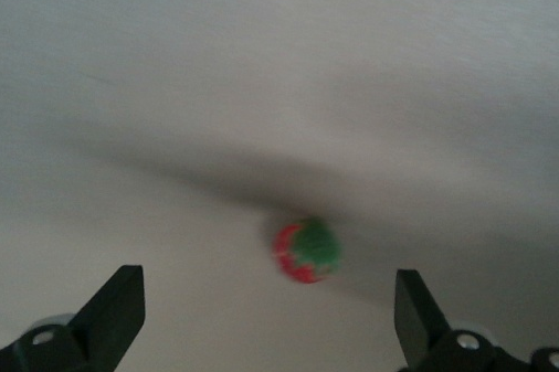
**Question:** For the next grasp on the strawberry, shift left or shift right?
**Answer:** Right

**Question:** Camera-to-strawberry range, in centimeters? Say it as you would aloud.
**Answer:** Twenty-one centimetres

